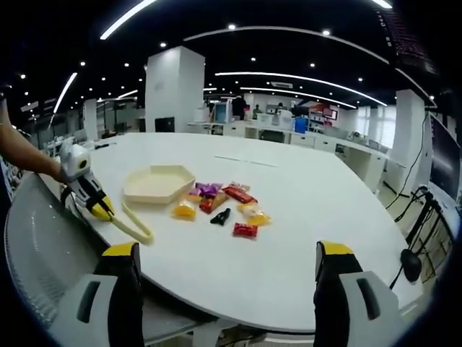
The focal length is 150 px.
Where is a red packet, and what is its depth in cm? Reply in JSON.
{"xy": [242, 230], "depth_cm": 26.5}
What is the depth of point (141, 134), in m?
1.443
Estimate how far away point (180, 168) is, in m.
0.476
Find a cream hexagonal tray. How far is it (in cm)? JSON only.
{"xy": [154, 184], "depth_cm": 41.5}
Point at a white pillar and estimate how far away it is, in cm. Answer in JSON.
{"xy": [175, 76], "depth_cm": 247.4}
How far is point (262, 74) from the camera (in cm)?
424.3
